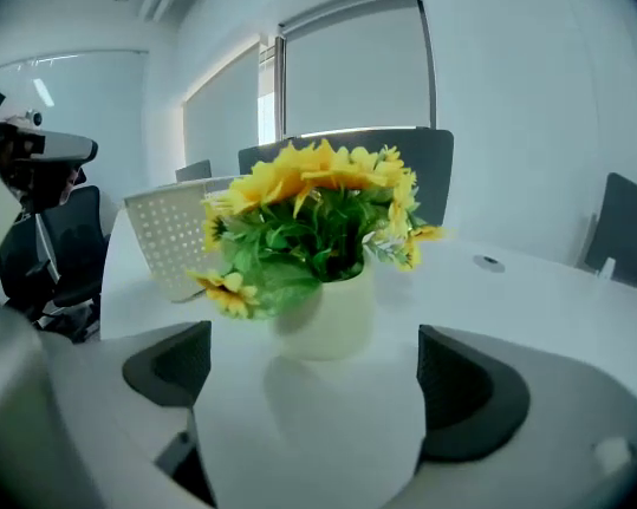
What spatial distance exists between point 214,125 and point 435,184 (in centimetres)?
143.6

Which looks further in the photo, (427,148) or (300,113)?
(300,113)

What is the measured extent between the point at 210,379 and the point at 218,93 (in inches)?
61.52

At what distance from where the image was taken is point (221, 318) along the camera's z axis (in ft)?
0.60

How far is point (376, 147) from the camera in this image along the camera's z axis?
385mm

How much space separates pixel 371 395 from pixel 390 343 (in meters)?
0.06

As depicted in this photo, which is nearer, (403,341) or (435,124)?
(403,341)

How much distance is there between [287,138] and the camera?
0.80 m

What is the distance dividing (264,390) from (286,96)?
3.600 ft

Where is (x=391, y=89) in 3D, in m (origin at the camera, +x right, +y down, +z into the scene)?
(0.282, -0.617, 0.484)

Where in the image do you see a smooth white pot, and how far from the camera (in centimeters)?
(331, 318), 12.8 centimeters

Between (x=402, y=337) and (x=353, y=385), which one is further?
(x=402, y=337)

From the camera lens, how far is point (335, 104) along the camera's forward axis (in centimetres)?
61.8

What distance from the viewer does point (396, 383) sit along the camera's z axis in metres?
0.12

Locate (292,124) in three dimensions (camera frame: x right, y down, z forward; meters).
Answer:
(-0.131, -0.656, 0.764)

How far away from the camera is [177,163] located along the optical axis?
1.40 metres

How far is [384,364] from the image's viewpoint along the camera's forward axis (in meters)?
0.14

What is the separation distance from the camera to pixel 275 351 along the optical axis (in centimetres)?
15.3
